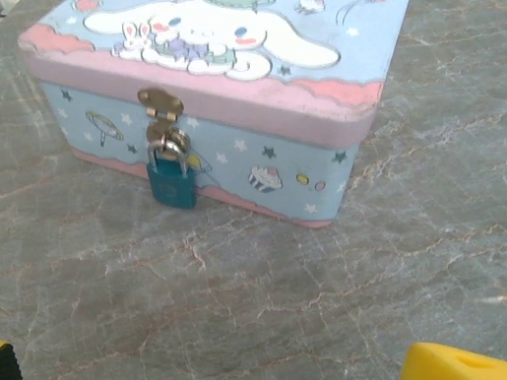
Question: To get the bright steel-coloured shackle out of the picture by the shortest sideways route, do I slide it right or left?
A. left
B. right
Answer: A. left

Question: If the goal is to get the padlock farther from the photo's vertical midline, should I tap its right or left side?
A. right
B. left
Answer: A. right

